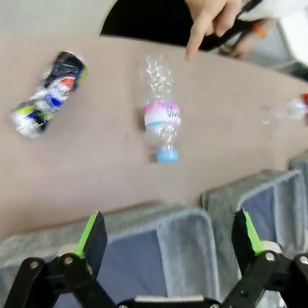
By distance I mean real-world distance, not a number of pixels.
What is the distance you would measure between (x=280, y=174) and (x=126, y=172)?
32.5 centimetres

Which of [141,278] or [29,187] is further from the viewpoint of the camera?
[141,278]

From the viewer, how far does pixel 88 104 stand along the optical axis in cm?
32.9

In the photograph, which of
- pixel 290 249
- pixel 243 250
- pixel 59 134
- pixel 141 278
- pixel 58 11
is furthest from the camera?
pixel 58 11

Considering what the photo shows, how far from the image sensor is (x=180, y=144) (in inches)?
15.88

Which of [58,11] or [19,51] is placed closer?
[19,51]

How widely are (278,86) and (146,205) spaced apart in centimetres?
56.6

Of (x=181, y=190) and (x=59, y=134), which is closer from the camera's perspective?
(x=59, y=134)

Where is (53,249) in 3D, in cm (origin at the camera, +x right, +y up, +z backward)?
(-10.1, -9.4, -20.4)

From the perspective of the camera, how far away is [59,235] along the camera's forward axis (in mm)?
246

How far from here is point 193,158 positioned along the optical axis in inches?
16.34

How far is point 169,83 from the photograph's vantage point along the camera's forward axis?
406 mm

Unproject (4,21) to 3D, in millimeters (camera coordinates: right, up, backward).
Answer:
(-852, 761, -979)

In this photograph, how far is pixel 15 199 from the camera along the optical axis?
0.858 feet

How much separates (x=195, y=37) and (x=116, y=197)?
0.27 m

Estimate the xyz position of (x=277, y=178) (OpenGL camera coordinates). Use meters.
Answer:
(0.246, -0.048, -0.418)

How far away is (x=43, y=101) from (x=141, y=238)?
0.24m

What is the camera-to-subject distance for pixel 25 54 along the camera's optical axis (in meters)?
0.28

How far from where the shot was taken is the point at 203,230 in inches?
12.00

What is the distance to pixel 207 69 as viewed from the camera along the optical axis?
1.538 feet

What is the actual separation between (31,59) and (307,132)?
838 millimetres

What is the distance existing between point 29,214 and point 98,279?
0.13 m

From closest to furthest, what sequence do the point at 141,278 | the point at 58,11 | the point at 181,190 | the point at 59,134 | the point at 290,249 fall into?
the point at 59,134 < the point at 141,278 < the point at 181,190 < the point at 290,249 < the point at 58,11
